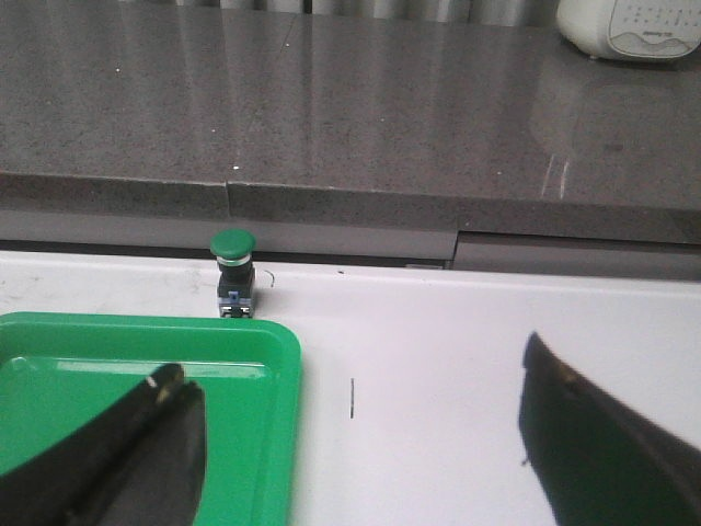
**Question:** Which way should the gripper drift, right or left, to bump into the green button at 234,243?
**Answer:** left

**Question:** If the green button at 234,243 were moved to the opposite side of the gripper, would it then be to the right of the gripper from the camera's view?
**Answer:** yes

